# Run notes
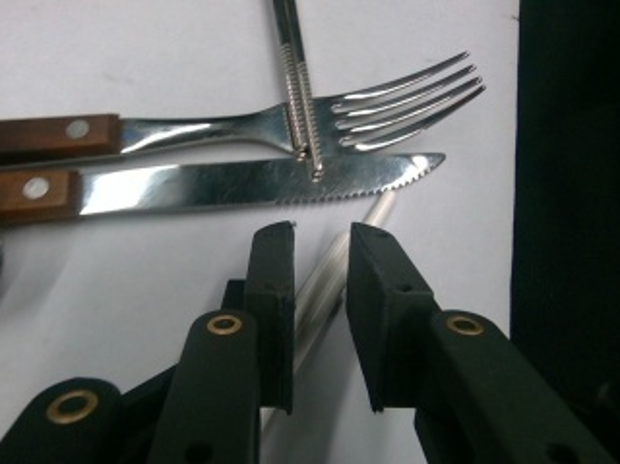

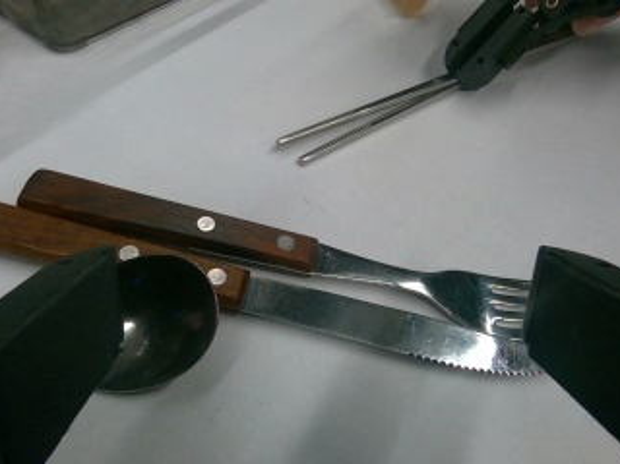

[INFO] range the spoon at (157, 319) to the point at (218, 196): 57 mm.
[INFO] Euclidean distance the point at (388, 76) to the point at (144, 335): 178 mm.
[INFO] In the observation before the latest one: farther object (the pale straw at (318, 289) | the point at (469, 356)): The pale straw at (318, 289).
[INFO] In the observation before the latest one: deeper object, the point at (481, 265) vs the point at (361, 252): The point at (481, 265).
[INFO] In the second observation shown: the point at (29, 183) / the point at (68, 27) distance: 89 mm.
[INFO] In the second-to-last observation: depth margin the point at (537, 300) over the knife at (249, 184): 56 mm.
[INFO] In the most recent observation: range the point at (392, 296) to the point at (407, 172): 62 mm.
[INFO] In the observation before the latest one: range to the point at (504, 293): 120 mm.
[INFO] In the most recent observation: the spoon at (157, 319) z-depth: 112 mm.
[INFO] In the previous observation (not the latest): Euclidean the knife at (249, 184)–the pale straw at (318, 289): 38 mm.
